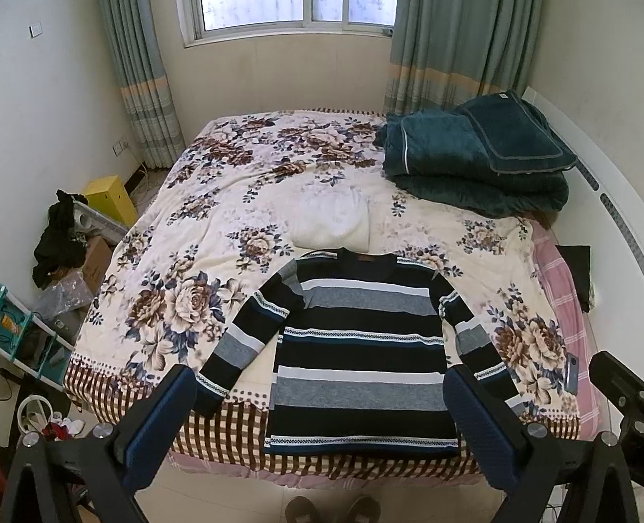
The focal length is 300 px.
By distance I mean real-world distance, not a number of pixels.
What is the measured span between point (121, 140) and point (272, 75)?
1264 millimetres

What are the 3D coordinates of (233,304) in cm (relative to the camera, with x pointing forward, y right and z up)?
(87.2, -26.8, -12.9)

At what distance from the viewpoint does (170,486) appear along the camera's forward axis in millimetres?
845

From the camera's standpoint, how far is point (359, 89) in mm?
1706

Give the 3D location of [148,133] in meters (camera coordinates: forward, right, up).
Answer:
(1.875, -1.326, 1.008)

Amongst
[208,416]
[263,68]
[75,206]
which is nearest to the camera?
[208,416]

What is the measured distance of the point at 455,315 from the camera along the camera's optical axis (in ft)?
2.713

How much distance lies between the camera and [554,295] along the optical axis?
84.8 centimetres

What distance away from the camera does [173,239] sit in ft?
3.423

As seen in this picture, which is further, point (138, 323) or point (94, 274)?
point (94, 274)

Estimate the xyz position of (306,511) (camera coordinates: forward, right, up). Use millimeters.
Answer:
(796, -51, -893)

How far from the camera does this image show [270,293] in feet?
2.855

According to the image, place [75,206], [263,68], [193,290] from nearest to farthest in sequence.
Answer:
[193,290]
[75,206]
[263,68]

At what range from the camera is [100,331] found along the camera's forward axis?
0.816 metres

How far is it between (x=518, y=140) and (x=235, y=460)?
4.722 feet

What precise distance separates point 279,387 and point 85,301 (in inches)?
47.68

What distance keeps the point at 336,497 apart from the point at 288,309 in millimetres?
758

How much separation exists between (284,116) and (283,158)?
17.87 inches

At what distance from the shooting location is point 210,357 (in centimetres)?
74.5

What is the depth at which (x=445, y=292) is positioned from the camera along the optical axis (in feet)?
2.893

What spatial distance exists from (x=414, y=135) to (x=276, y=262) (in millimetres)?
769

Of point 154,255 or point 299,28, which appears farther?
point 299,28

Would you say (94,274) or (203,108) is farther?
(203,108)
